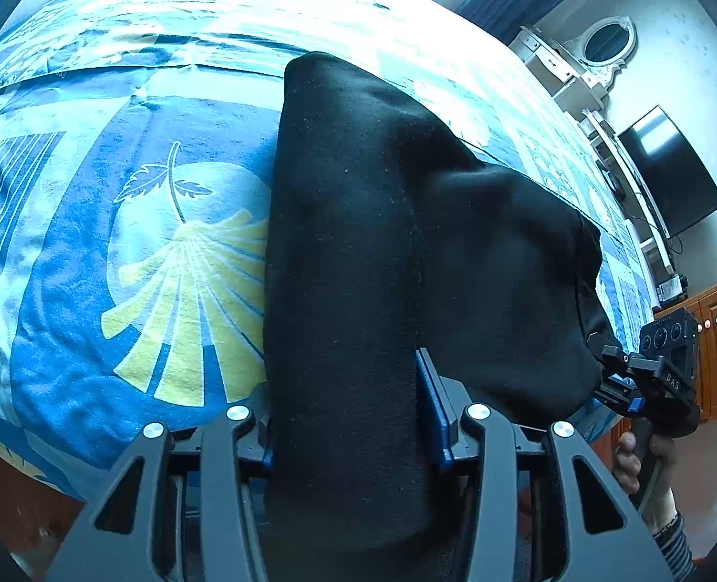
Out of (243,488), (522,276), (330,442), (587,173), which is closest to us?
(243,488)

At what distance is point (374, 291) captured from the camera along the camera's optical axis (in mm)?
97

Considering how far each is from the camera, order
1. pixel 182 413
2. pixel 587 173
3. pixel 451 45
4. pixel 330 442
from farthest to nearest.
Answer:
pixel 587 173 > pixel 451 45 > pixel 182 413 > pixel 330 442

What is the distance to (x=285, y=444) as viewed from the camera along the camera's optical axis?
75 millimetres

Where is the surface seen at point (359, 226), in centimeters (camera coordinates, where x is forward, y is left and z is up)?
(10.1, 0.0, 2.2)

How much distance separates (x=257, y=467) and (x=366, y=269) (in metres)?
0.07

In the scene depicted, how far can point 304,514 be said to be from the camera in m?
0.06

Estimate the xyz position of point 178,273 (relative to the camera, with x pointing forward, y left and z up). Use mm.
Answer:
(123, 86, 8)

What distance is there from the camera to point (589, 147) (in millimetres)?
1340

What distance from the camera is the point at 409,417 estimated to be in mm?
87

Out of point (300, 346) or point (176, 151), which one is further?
point (176, 151)

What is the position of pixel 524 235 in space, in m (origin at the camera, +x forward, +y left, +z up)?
(0.183, -0.118, 0.039)

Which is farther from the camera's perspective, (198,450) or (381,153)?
(381,153)

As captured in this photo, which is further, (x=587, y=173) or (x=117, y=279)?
(x=587, y=173)

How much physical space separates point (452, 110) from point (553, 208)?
0.656 ft

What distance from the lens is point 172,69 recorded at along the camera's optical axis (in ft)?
0.54

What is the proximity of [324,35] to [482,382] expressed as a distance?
0.42m

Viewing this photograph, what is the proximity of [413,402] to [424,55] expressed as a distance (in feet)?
1.72

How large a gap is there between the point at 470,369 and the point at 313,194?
118 millimetres

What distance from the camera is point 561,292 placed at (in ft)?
0.63

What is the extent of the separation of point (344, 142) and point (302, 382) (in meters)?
0.10

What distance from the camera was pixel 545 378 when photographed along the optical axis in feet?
0.54

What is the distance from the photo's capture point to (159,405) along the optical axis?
0.10m
